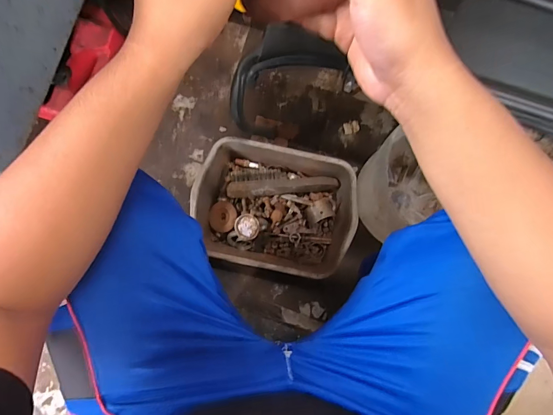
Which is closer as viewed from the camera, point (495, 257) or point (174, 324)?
point (495, 257)

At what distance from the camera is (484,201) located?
0.842 ft

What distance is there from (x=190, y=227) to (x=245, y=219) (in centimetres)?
34.4

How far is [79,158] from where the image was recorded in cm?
25.5

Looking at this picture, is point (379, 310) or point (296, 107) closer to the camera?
point (379, 310)

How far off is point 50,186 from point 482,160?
1.032 ft

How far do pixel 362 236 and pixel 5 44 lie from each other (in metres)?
0.756

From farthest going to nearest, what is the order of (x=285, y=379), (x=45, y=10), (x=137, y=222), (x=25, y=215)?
(x=45, y=10) → (x=285, y=379) → (x=137, y=222) → (x=25, y=215)

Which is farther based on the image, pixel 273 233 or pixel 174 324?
pixel 273 233

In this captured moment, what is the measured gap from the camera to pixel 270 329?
0.604 meters

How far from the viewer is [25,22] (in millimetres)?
592

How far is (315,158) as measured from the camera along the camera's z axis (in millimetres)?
753

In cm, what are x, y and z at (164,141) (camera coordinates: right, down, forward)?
(-27.8, -16.3, 86.1)

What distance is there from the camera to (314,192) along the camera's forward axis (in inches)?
32.12

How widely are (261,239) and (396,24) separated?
2.013 feet

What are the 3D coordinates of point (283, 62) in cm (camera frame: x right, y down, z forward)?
(1.2, -25.5, 60.8)

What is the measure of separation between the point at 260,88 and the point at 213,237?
1.300ft

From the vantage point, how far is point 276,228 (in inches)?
30.68

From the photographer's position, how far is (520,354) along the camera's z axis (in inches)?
12.75

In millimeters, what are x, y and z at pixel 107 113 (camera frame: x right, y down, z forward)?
(-123, -69, 253)

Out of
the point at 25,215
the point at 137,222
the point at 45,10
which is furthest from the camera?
the point at 45,10

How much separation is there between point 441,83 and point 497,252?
0.136 m

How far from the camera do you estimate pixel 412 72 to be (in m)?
0.240
